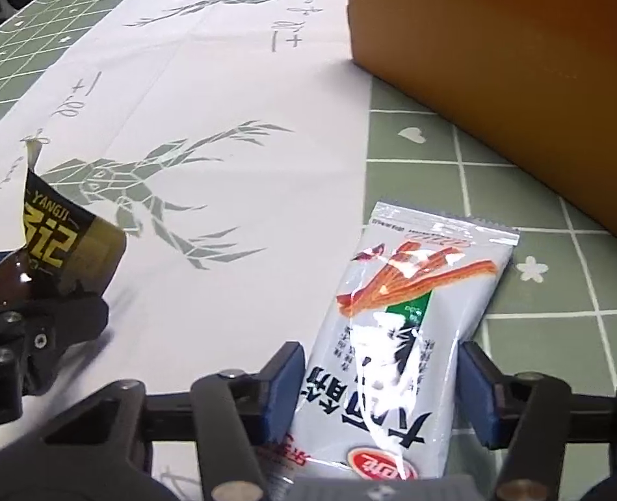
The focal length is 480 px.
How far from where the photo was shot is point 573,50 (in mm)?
170

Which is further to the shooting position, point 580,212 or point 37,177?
point 580,212

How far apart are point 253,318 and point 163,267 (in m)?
0.052

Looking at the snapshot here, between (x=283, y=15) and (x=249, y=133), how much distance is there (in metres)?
0.184

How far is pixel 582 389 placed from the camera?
0.496ft

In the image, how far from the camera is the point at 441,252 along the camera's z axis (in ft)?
0.533

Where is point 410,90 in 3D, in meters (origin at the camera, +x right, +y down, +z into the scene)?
(0.060, -0.097, 0.280)

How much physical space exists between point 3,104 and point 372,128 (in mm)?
319

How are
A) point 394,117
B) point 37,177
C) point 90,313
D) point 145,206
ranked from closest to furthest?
1. point 37,177
2. point 90,313
3. point 145,206
4. point 394,117

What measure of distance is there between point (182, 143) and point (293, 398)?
191 millimetres

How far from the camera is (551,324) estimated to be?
0.172m

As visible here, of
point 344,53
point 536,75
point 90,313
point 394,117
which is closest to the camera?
point 90,313

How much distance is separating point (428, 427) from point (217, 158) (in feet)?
0.603

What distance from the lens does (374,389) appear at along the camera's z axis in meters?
0.137

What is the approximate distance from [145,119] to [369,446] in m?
0.248

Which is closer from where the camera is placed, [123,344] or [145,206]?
[123,344]

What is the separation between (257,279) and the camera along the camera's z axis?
0.201 m

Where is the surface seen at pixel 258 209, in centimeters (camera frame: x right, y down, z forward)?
(-2.4, -1.9, 22.9)

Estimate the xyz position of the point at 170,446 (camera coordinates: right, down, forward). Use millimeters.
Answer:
(-49, 67, 155)

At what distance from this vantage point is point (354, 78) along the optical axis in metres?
0.304

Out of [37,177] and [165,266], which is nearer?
[37,177]

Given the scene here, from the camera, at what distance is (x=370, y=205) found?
0.224m

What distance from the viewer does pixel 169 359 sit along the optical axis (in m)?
0.179
